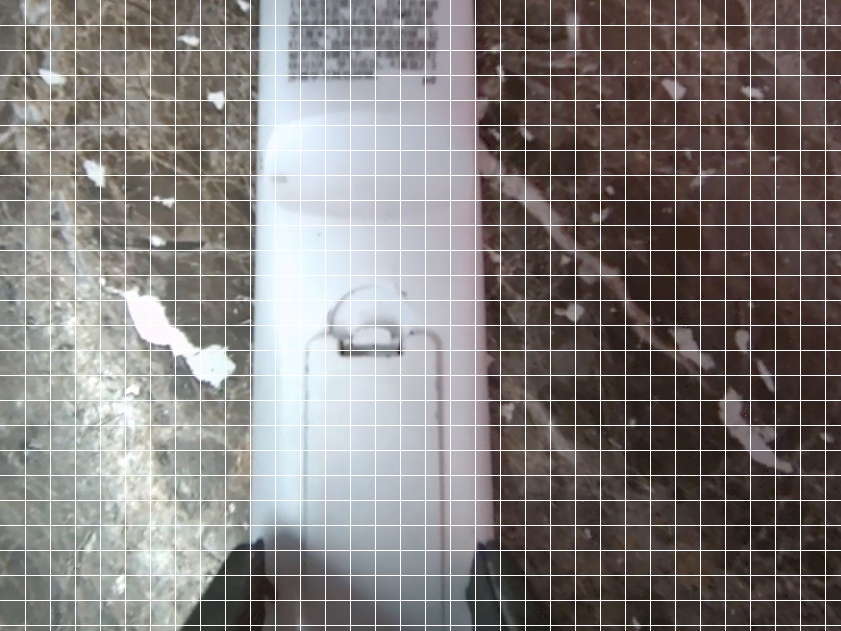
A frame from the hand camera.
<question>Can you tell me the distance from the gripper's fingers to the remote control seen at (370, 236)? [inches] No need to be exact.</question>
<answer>2 inches</answer>
